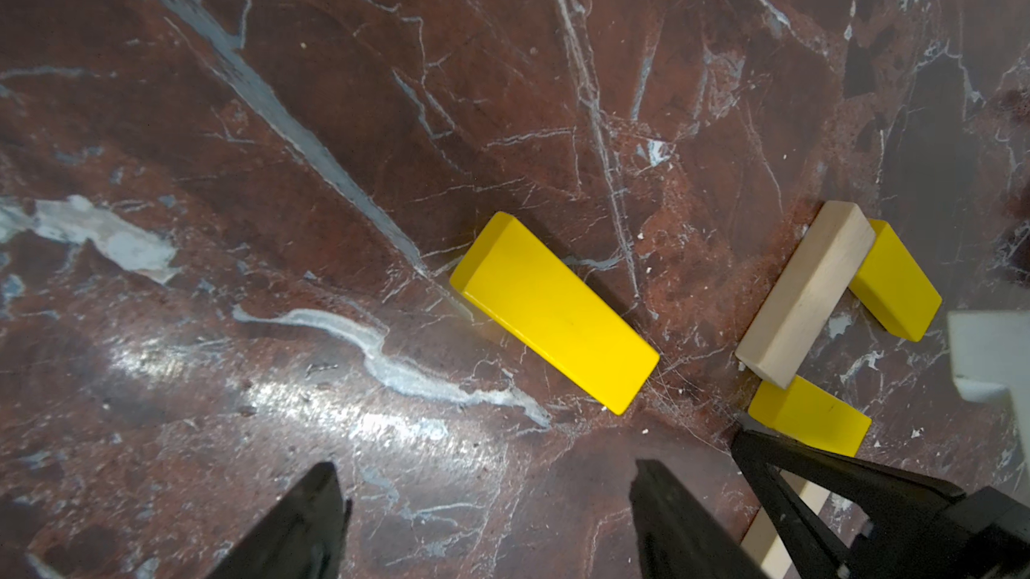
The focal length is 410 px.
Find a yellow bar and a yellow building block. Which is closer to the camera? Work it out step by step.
Yellow bar: at (798, 411), depth ≈ 21.6 cm
Yellow building block: at (511, 275), depth ≈ 13.7 cm
Comparison: 13.7 < 21.6
Answer: yellow building block
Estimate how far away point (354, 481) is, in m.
0.148
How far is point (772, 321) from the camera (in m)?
0.201
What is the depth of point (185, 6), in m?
0.105
